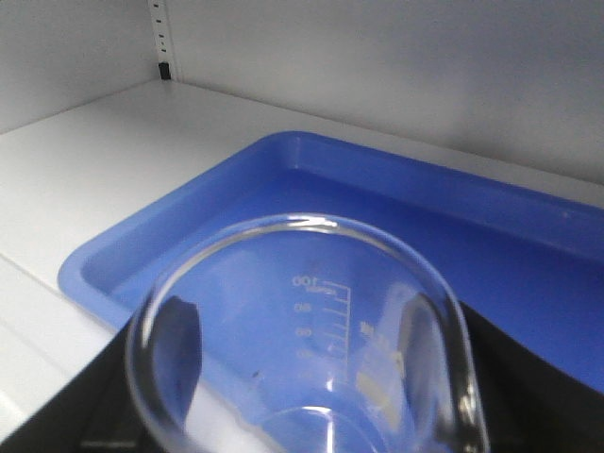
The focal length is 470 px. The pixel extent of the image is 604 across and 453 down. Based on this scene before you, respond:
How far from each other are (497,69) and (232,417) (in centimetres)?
37.7

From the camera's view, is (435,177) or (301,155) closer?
(435,177)

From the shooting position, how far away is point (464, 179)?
14.95 inches

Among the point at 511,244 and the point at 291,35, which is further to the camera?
the point at 291,35

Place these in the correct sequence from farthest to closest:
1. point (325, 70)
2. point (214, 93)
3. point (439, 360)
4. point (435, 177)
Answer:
point (214, 93) > point (325, 70) > point (435, 177) > point (439, 360)

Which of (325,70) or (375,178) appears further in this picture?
(325,70)

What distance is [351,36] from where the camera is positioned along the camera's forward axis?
499 mm

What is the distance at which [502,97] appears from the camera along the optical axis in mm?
442

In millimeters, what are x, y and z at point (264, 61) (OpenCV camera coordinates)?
(-46, -184, 581)

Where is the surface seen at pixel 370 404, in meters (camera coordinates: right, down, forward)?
(0.018, 0.052, 0.126)

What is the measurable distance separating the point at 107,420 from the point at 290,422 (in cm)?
8.8

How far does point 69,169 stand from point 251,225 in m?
0.426

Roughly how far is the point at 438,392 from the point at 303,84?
20.13 inches

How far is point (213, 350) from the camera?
12.4 centimetres

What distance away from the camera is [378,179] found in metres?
0.414

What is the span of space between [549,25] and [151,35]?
50.5cm

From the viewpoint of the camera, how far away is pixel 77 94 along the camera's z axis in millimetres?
605

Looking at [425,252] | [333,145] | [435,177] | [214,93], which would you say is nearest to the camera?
[425,252]

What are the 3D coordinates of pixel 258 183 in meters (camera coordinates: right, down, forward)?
(-0.039, -0.024, 0.424)

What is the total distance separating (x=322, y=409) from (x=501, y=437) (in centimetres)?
7.5

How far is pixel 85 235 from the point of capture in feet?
1.249

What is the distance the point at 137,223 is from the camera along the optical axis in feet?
1.099

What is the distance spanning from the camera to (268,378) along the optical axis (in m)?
0.146
